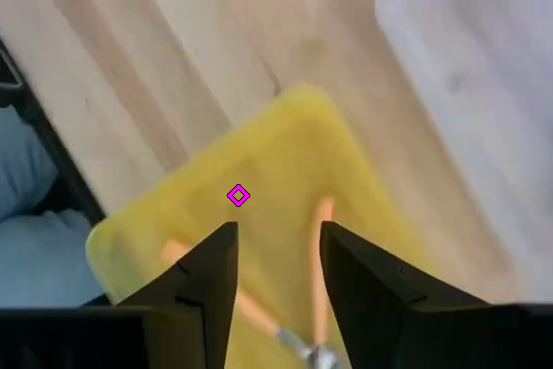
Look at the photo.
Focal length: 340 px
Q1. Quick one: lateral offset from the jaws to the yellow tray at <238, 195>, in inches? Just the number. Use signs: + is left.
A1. +1.0

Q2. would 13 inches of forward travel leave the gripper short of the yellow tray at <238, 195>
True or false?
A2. False.

